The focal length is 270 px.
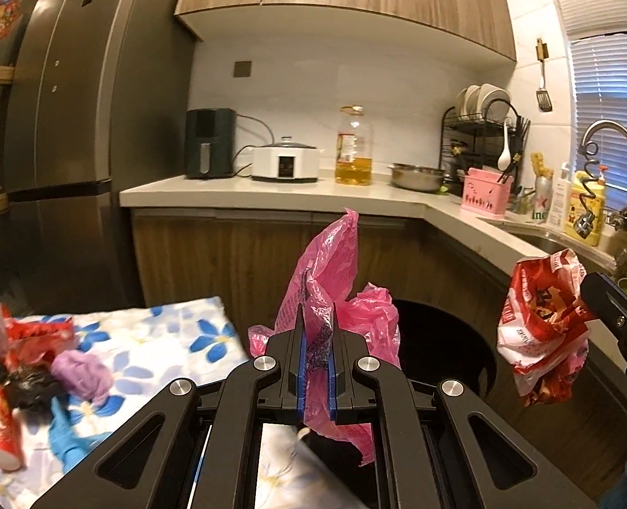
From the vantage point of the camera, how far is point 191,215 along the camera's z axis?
2.520 ft

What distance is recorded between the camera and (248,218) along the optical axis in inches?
30.74

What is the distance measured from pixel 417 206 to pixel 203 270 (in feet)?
2.293

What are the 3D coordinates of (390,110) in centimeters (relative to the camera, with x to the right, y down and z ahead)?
(38.0, -71.6, 117.4)

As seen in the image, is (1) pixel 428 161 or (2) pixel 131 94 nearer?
(2) pixel 131 94

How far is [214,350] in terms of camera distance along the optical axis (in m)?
0.365

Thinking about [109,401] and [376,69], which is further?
[376,69]

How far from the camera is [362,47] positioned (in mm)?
1046

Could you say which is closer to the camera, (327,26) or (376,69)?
(327,26)

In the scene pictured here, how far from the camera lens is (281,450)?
0.226 metres

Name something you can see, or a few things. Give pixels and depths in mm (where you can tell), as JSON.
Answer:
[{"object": "floral tablecloth", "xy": [177, 340], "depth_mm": 372}, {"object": "counter", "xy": [275, 194], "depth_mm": 748}, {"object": "fridge", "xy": [66, 139]}, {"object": "blue glove", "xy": [66, 438]}, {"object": "red wrapper", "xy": [35, 335]}, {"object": "black trash bin", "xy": [445, 349], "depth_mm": 348}]

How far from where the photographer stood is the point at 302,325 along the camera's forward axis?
0.098 m

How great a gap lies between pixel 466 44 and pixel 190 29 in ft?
4.112

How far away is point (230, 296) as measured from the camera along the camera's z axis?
0.868 m

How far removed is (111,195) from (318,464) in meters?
0.882

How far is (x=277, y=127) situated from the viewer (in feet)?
3.883

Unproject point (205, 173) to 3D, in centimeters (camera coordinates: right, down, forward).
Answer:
(-42.5, -31.5, 97.3)

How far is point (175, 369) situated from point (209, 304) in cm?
17.4
